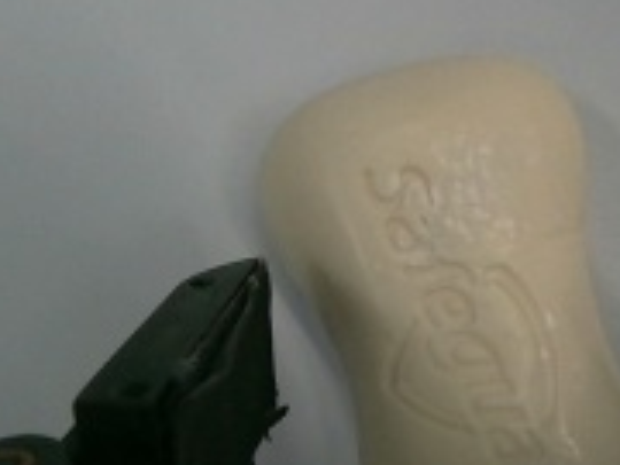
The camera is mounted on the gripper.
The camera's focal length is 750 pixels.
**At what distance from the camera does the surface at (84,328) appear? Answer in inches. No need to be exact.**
About 6 inches.

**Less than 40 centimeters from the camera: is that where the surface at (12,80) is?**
Yes.

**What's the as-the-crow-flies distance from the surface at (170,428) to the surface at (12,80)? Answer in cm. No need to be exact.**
About 11 centimeters.

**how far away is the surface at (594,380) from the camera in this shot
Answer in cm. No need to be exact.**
About 10 centimeters.

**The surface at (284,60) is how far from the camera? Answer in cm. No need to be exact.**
About 15 centimeters.

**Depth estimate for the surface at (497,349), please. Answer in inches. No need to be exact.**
About 4 inches.

